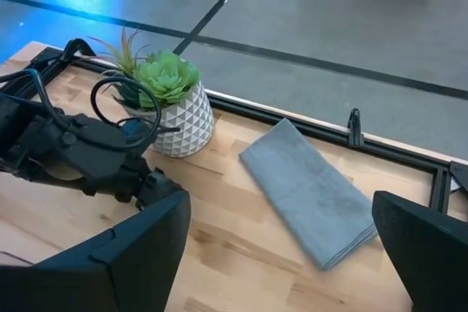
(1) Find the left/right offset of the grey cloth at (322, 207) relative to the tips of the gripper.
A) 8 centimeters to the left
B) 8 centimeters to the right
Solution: B
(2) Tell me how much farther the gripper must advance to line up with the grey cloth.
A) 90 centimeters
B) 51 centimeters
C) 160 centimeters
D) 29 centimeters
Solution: D
